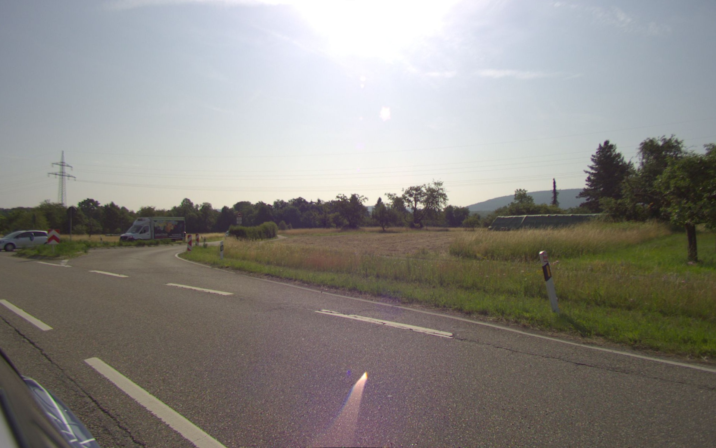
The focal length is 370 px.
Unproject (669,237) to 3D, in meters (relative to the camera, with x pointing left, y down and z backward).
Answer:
(-21.12, 0.94, -24.77)

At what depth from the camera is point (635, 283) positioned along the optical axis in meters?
7.98

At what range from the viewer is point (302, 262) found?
47.2 ft

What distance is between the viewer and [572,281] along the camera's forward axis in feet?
25.7

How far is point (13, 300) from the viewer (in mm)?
7827

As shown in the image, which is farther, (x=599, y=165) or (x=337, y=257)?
(x=599, y=165)

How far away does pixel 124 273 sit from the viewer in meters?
12.6

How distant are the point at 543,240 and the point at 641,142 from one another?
25.0 meters

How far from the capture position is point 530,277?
877 centimetres

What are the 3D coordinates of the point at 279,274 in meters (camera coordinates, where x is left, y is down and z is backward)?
(2.34, 1.63, -12.01)

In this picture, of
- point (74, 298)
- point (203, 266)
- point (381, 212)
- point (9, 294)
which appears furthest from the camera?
point (381, 212)

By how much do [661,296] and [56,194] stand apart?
2474 centimetres

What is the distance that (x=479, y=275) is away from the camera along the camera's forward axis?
378 inches

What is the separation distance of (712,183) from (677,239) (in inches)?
410

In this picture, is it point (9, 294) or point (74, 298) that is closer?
point (74, 298)

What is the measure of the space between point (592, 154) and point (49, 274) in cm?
8918

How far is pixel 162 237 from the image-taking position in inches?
1614

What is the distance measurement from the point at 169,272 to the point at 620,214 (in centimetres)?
3742

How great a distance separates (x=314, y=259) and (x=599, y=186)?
80.6m

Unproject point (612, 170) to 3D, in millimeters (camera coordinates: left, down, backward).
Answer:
(-51827, -10173, -74096)

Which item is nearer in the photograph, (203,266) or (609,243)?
(203,266)

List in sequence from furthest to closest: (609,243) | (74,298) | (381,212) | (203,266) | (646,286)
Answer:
(381,212), (609,243), (203,266), (74,298), (646,286)

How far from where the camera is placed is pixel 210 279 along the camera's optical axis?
11.3 metres
